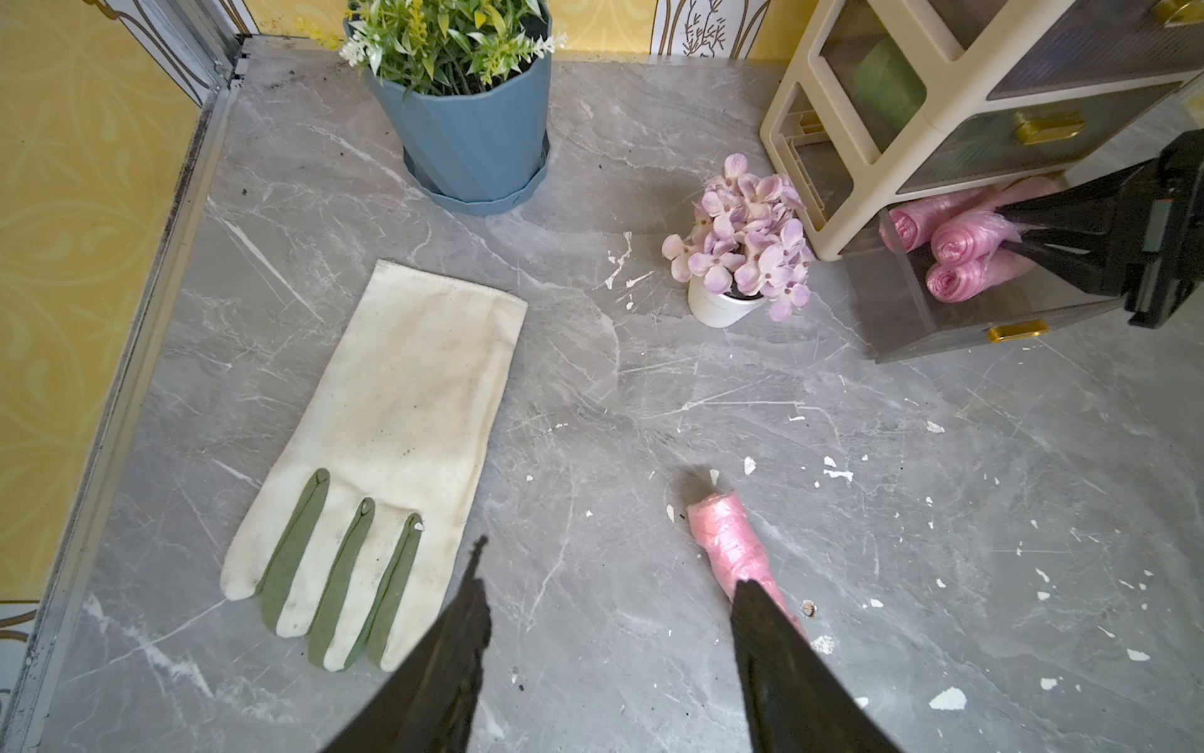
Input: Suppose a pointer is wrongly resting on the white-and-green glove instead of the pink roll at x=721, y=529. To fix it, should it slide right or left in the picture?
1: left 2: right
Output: 2
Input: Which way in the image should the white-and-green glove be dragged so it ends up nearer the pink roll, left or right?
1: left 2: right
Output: 2
